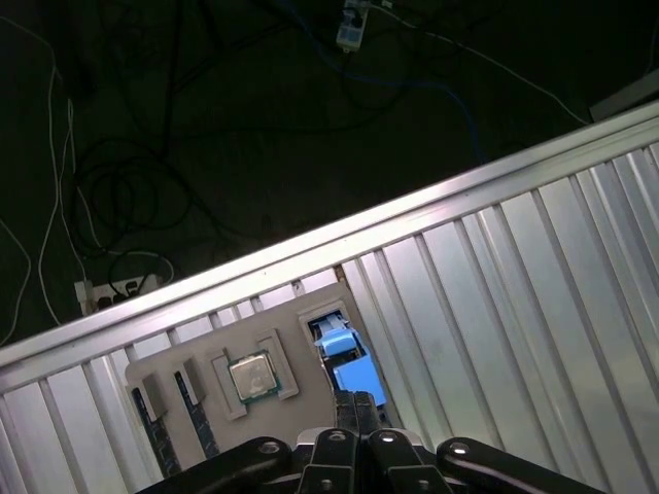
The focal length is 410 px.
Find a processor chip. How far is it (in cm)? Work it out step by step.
Position in the image: (252, 375)
Opposite edges: (246, 357), (261, 396)
Apparent size = √((261 - 246)² + (396 - 357)²) = 42 px
Physical size ≈ 3.6 cm
Distance from the camera = focal length × physical size / apparent size = 410 × 3.6 / 42 = 35.1 cm
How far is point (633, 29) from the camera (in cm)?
126.9
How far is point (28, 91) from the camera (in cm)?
118.6
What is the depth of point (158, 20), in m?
1.193
